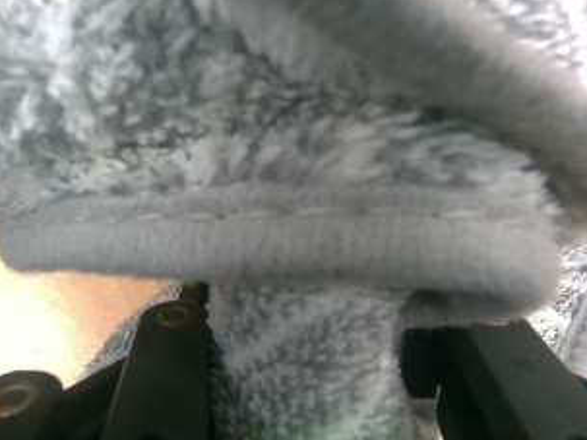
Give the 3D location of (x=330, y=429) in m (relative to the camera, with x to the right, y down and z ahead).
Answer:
(0.005, 0.030, 0.061)

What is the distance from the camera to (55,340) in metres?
0.164

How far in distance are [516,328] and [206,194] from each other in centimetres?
5.6

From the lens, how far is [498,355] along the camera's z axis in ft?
0.217

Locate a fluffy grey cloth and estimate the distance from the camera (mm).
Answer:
(266, 185), 56 mm

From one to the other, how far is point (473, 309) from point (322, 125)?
3.3 centimetres

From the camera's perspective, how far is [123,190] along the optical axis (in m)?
0.059

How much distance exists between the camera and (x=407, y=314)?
6.1 cm

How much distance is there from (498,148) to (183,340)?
0.054 metres

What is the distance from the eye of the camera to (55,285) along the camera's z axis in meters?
0.171

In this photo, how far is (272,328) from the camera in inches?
2.37

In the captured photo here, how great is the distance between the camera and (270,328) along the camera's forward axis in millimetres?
60

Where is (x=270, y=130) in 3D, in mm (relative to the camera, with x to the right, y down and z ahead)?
(-3, -12, 56)

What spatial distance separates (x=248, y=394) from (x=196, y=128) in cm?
3.9

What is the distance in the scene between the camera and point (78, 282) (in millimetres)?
172
